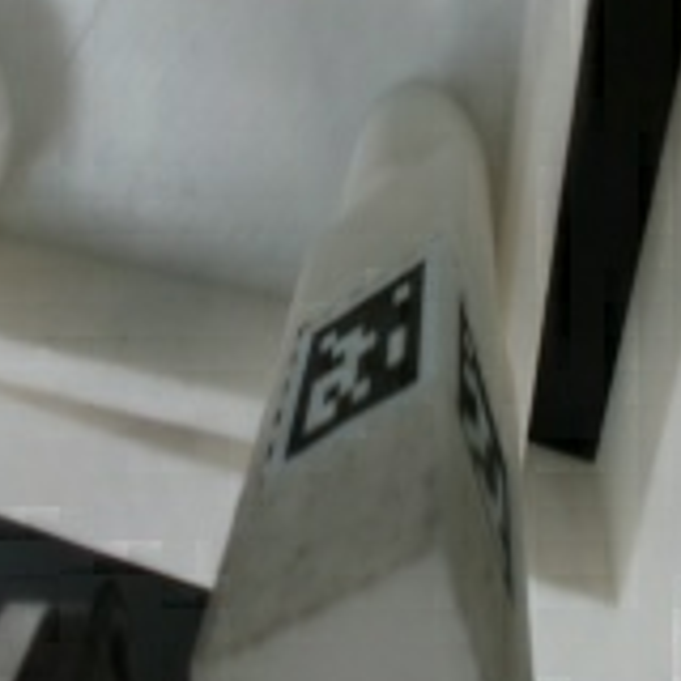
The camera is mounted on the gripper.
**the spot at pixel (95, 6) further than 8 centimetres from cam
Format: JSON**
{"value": true}

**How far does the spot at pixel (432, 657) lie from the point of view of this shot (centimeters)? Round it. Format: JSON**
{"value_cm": 7}

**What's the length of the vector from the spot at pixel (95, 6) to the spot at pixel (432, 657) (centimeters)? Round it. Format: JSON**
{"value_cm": 12}

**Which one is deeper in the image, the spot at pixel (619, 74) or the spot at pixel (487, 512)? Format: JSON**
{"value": "spot at pixel (619, 74)"}

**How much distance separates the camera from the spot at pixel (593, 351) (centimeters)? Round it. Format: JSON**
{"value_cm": 16}

